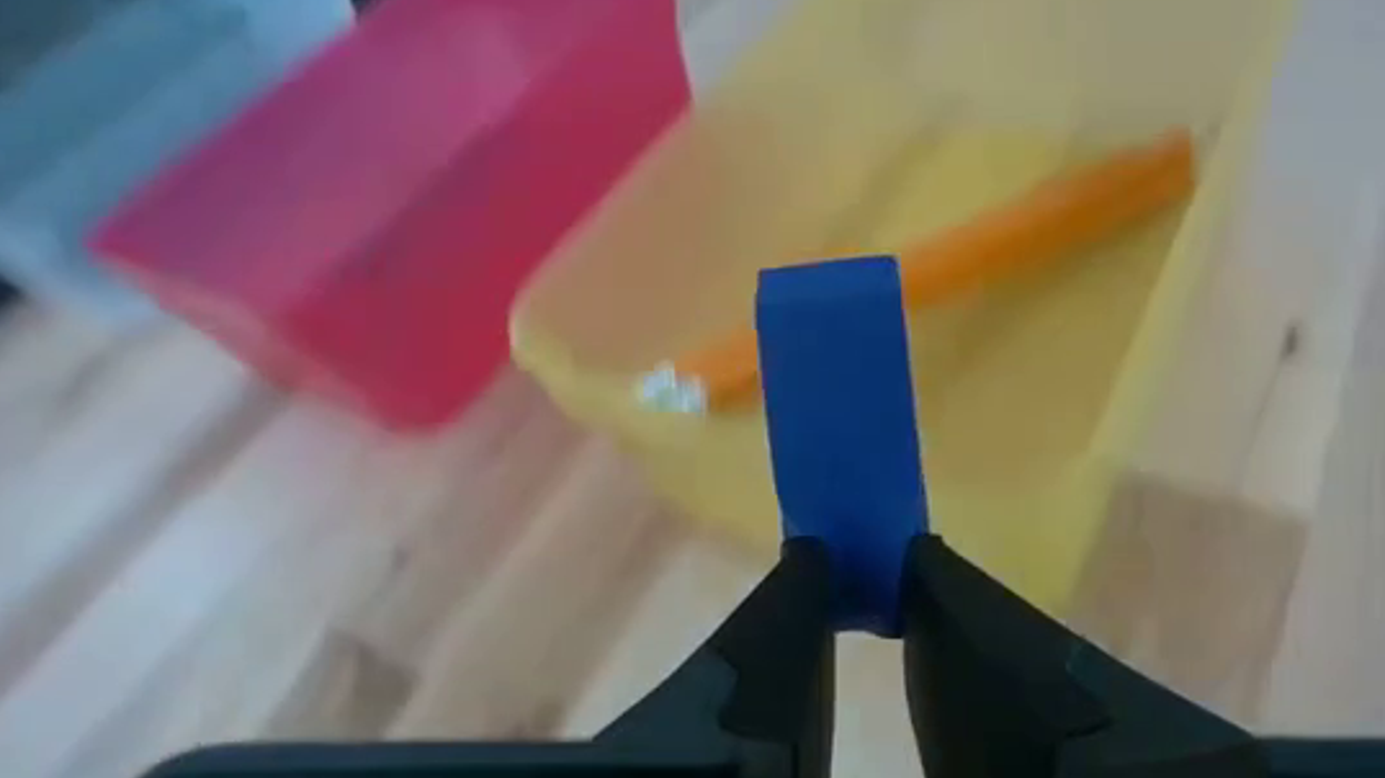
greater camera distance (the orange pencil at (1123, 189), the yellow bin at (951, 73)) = the yellow bin
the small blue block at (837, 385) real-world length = 5 cm
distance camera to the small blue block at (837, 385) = 10 cm
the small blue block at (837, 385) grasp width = 2 cm
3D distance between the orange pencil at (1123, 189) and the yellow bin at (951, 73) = 8 cm
